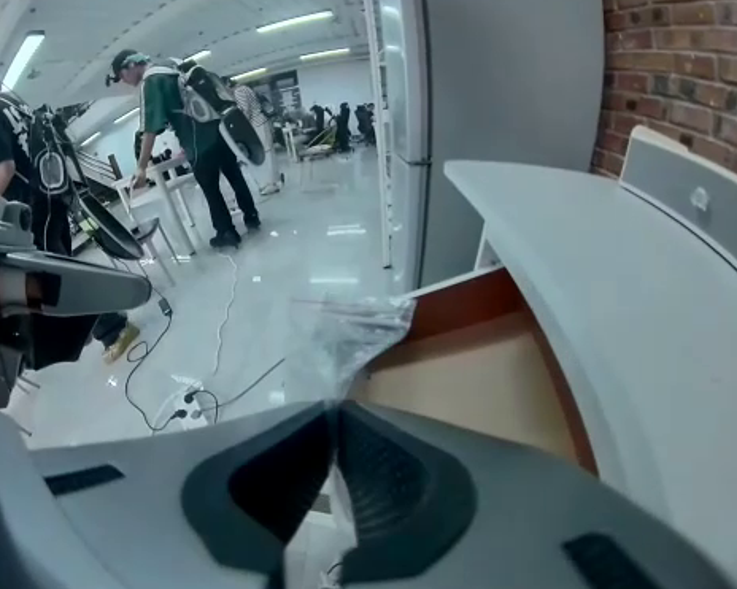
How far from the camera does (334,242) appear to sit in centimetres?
167.1

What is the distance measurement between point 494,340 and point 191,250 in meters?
2.17

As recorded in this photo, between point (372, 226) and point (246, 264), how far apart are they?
3.214ft

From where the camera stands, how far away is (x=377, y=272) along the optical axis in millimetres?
1356

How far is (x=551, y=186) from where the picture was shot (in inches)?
7.98

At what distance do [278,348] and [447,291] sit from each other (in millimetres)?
861

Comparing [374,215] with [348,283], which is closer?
[348,283]

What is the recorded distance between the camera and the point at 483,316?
35.8 centimetres

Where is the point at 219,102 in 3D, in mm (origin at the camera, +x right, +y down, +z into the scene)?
(-889, -1191, 1041)

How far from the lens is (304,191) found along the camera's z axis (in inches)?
106.15

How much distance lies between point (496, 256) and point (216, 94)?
1749 mm

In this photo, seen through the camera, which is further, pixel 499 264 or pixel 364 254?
pixel 364 254

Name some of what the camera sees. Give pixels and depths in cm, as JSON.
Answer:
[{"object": "drawer", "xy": [494, 365], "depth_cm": 32.1}]

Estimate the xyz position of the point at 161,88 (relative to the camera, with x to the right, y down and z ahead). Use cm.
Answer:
(-113.8, -117.0, 76.8)

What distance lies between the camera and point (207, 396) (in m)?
0.79

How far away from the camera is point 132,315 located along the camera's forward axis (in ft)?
3.72

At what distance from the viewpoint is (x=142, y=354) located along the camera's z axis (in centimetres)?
91.2

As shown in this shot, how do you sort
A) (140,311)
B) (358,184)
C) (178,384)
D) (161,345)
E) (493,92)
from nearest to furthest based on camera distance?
(493,92) < (178,384) < (161,345) < (140,311) < (358,184)
